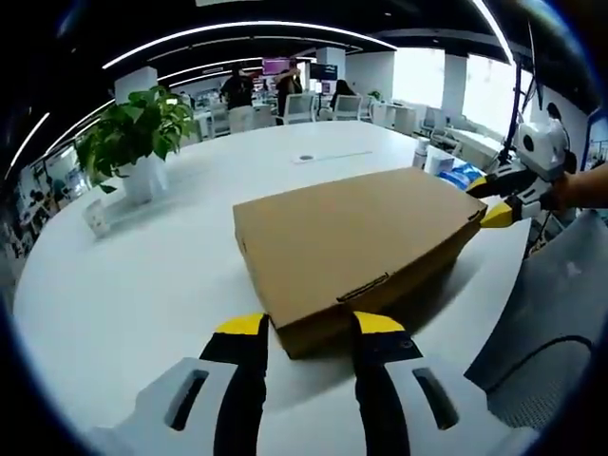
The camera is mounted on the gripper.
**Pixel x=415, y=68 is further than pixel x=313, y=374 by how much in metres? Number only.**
3.40

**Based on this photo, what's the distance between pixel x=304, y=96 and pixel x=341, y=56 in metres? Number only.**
4.95

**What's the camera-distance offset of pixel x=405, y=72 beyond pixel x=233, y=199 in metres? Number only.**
3.47

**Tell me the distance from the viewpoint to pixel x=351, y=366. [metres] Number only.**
0.16

